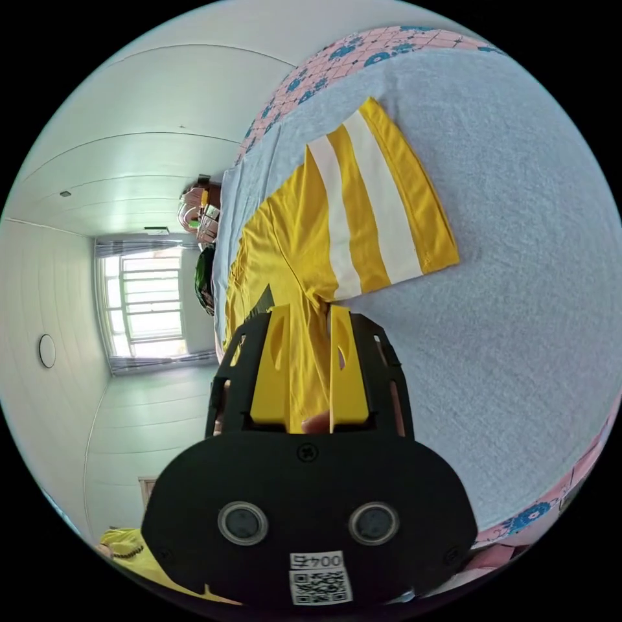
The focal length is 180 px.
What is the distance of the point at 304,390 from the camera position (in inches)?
10.71

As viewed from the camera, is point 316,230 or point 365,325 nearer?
point 365,325

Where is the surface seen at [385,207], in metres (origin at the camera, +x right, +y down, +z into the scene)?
(0.067, -0.097, 0.140)

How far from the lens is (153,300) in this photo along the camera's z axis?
2.888 meters

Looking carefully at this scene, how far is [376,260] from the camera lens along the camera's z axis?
154mm

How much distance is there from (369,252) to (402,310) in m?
0.061

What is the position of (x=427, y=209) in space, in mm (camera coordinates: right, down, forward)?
(90, -82, 111)

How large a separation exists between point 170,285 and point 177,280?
0.184 meters

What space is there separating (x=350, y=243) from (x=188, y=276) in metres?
4.094

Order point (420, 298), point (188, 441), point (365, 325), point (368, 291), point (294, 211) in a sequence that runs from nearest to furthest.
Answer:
point (365, 325)
point (420, 298)
point (368, 291)
point (294, 211)
point (188, 441)

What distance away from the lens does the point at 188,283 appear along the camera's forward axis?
3.254m

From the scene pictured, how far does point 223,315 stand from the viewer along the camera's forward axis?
78.6 cm

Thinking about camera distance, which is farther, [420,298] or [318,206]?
[318,206]

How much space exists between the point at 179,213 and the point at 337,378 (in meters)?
2.541

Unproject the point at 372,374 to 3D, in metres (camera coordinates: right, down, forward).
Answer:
(0.026, 0.026, 0.073)

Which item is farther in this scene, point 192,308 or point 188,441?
point 192,308

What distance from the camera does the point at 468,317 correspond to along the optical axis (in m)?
0.102

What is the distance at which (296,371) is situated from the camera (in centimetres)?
28.7

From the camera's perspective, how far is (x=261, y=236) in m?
0.360

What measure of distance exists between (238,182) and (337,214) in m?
0.590

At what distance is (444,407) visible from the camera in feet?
0.377

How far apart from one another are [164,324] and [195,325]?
0.709m

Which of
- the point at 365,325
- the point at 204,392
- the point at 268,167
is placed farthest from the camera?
the point at 204,392
